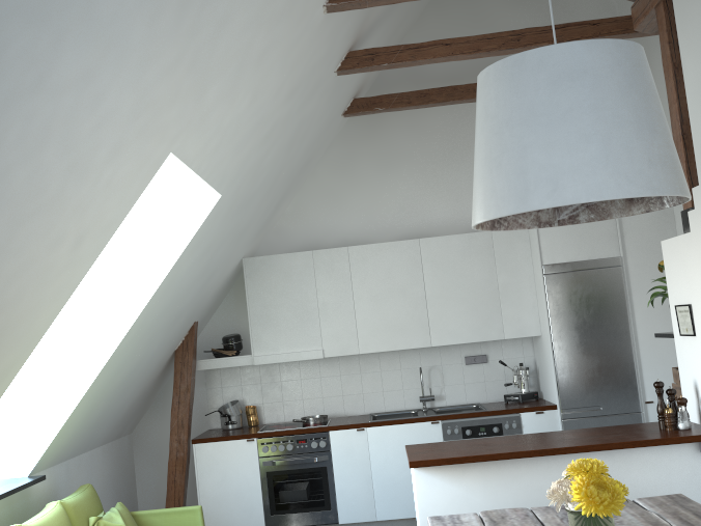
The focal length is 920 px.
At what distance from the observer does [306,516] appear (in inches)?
288

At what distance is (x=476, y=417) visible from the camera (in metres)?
7.35

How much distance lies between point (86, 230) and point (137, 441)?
15.1 feet

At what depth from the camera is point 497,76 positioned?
298 centimetres

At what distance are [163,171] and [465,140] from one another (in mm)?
4039

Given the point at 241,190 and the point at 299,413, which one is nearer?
the point at 241,190

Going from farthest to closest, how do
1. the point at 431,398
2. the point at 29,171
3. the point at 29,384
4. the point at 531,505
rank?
1. the point at 431,398
2. the point at 29,384
3. the point at 531,505
4. the point at 29,171

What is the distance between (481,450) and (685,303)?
4.79 ft

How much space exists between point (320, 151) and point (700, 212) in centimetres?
378

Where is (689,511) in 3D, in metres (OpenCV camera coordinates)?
(1.36, 1.01, 3.81)

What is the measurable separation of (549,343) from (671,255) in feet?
6.41

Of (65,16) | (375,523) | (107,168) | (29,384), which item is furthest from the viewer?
(375,523)

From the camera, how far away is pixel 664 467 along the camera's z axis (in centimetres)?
503

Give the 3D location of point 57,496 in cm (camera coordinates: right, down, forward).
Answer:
(-200, 159, 617)

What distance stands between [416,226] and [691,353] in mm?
3220

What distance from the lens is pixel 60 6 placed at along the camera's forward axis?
8.63ft

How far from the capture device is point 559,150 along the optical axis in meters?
2.81

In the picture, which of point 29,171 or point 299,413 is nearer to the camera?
point 29,171

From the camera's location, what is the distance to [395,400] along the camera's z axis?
26.6 ft

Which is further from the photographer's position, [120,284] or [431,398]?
[431,398]

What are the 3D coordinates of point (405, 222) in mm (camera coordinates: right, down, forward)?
(489, -360, 8212)

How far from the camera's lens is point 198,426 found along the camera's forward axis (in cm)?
813

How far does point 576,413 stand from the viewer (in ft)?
23.9
